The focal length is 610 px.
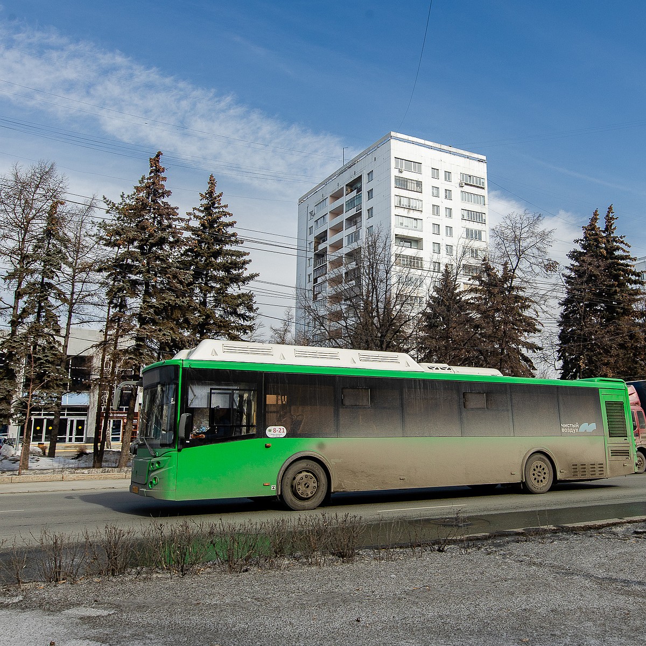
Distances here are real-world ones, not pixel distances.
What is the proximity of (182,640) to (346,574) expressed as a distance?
232cm

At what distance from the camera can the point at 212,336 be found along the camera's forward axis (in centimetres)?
2991

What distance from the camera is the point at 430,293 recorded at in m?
44.4

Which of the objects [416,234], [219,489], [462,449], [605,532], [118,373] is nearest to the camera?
[605,532]

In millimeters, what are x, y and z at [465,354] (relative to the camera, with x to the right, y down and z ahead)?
(7827, 1724, 33562)

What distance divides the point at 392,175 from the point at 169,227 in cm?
5466

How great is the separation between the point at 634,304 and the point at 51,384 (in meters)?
37.8

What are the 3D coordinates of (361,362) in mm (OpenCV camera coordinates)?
(889, 901, 14156)

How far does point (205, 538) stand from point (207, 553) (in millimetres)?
867

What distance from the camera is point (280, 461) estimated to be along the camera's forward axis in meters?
12.3

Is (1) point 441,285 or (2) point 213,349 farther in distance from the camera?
(1) point 441,285

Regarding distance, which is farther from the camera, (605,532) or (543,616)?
(605,532)

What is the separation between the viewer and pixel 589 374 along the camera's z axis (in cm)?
3938

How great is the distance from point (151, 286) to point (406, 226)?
2210 inches

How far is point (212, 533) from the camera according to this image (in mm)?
7805

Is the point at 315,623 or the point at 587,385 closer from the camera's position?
the point at 315,623

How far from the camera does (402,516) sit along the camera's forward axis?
11625 mm

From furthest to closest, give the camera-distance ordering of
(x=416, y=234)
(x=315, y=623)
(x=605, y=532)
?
1. (x=416, y=234)
2. (x=605, y=532)
3. (x=315, y=623)

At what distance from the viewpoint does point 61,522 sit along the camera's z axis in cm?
1088

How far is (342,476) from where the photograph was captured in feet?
42.5

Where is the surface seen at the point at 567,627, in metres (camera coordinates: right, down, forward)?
(1.90, 2.38, 4.77)

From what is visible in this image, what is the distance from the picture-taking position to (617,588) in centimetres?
592

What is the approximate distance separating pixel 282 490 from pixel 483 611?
748 centimetres
